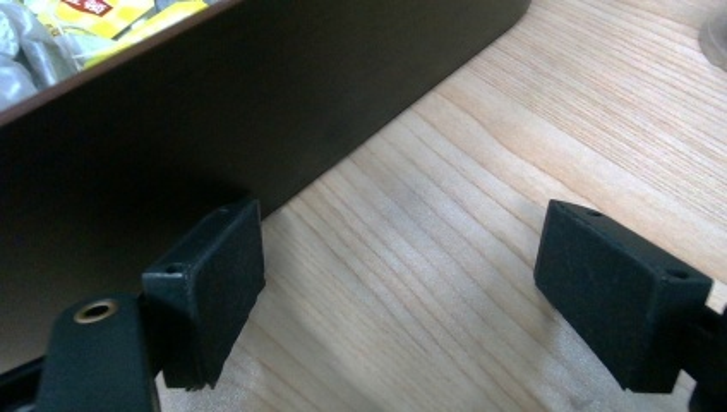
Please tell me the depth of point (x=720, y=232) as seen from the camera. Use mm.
Roughly 108 mm.
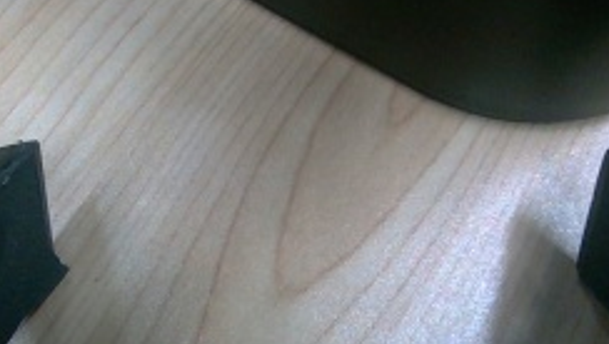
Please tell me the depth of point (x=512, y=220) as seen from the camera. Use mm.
Roughly 102 mm.
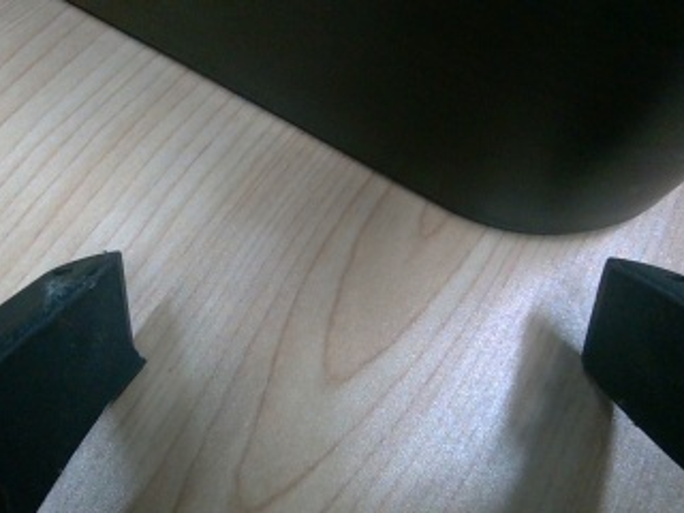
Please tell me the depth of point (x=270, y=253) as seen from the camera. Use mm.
Roughly 103 mm.
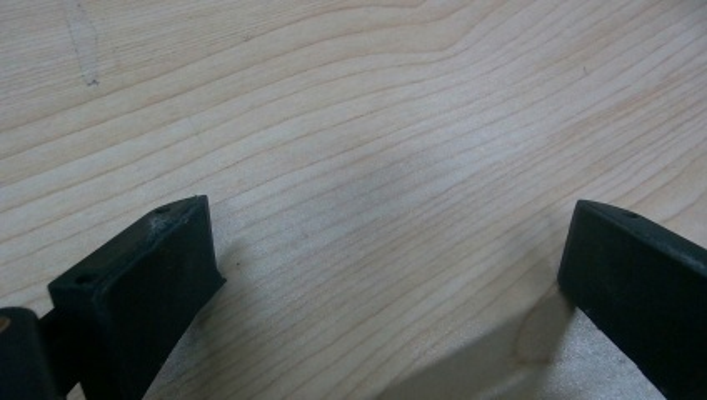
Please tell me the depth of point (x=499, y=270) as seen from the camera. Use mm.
Roughly 96 mm.
